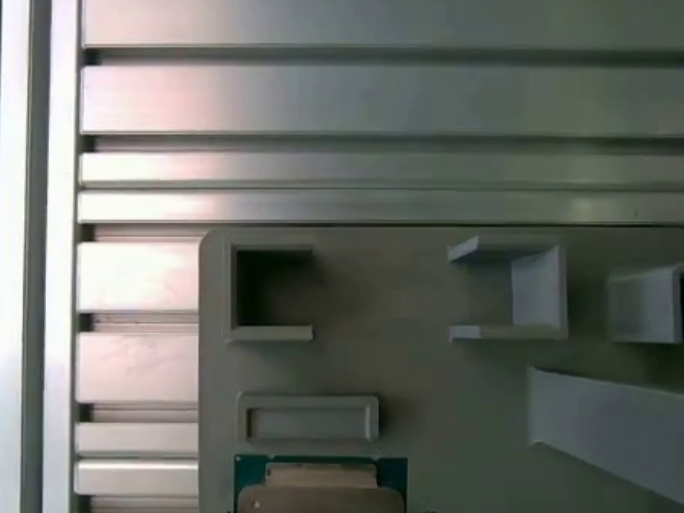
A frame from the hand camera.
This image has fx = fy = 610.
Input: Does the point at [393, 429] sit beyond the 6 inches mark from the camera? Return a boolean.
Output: true
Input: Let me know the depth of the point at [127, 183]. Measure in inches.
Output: 10.5
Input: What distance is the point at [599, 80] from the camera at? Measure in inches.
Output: 11.4
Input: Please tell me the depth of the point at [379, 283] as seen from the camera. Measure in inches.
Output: 10.4
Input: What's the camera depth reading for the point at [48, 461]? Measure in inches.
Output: 9.7
